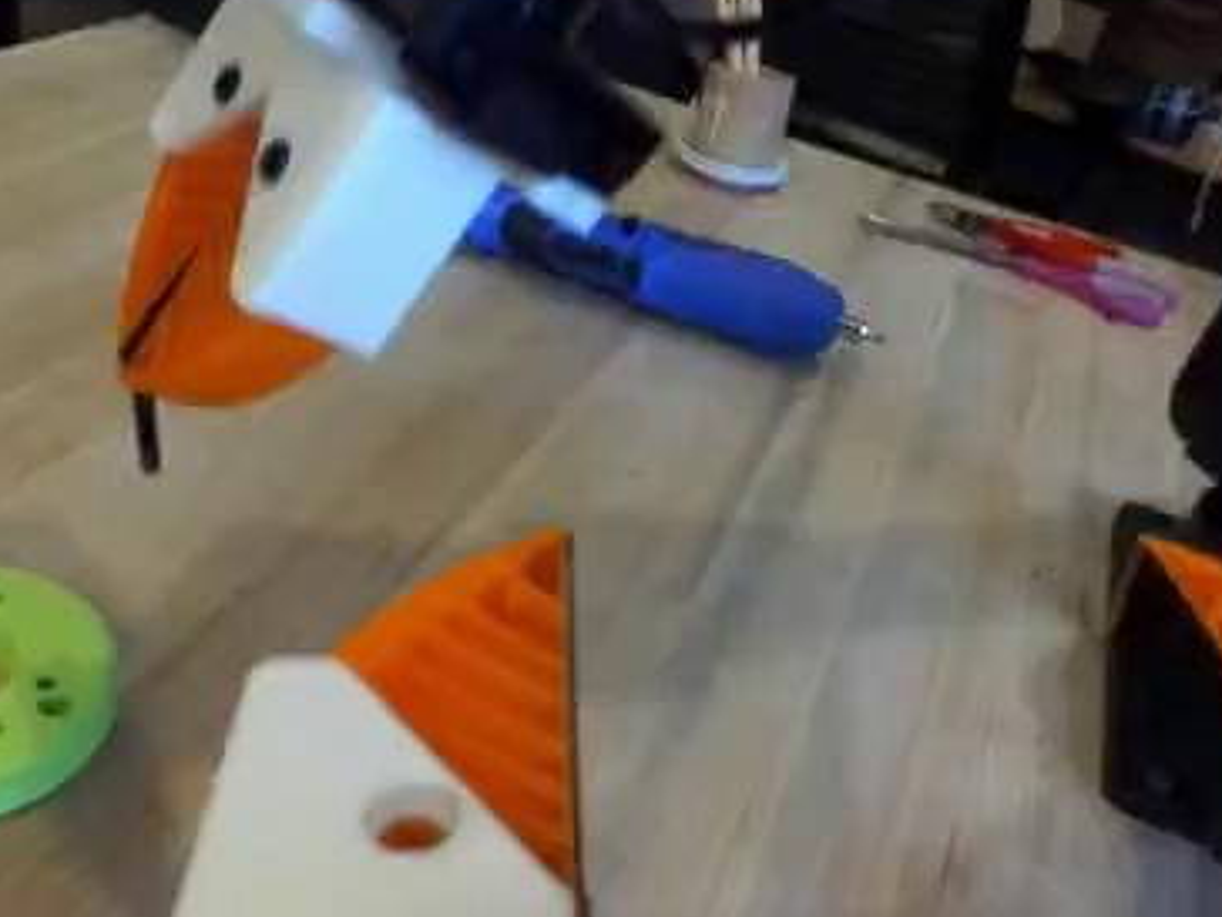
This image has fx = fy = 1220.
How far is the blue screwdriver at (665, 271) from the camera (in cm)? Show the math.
Real size ≈ 4.4 cm
Edges: (651, 313), (679, 230)
Apparent size = √((679 − 651)² + (313 − 230)²) = 88 px
Depth = focal length × real size ÷ apparent size = 1220 × 4.4 ÷ 88 = 61.0 cm
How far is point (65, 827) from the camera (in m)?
0.32
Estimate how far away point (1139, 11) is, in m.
1.61
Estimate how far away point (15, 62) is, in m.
0.75
